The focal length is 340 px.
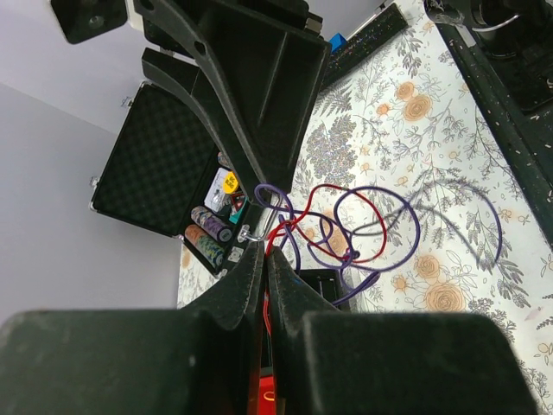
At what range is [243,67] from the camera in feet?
0.565

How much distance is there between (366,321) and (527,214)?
0.385 m

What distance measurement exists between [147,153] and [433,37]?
57.7 centimetres

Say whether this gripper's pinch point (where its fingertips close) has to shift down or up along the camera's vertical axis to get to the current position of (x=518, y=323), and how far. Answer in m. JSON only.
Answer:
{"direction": "down", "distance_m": 0.087}

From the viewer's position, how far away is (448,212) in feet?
1.277

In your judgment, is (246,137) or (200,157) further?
(200,157)

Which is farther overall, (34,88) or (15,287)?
(34,88)

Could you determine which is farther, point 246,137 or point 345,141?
point 345,141

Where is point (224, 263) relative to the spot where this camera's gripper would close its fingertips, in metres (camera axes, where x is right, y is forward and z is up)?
(-0.084, 0.488, -0.081)

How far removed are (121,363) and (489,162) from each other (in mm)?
432

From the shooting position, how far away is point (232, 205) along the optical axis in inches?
27.69

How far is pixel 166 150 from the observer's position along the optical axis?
75.3 centimetres

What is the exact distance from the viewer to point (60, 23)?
188 millimetres

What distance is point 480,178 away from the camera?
1.226ft

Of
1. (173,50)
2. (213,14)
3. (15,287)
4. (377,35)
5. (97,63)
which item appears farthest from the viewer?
(97,63)

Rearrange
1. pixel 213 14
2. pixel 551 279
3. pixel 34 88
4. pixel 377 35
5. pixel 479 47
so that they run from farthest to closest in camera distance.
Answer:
pixel 34 88 → pixel 377 35 → pixel 479 47 → pixel 551 279 → pixel 213 14

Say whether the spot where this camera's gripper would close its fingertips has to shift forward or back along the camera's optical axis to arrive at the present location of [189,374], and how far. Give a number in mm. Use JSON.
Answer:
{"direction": "back", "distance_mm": 113}

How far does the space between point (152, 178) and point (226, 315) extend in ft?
2.408

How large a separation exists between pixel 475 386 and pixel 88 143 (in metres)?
0.939

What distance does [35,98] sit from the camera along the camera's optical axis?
30.70 inches

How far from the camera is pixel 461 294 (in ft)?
1.159

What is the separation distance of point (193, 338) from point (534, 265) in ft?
1.245

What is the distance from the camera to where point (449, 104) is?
429 mm

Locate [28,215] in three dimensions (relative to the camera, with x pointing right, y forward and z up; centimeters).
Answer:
(-48.2, 66.9, -1.0)

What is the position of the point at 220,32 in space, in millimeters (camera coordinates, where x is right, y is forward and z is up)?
(-24, 168, 89)

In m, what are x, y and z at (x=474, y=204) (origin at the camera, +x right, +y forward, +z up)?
(0.226, 0.370, 0.007)

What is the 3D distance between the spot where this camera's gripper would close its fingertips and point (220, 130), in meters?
0.094
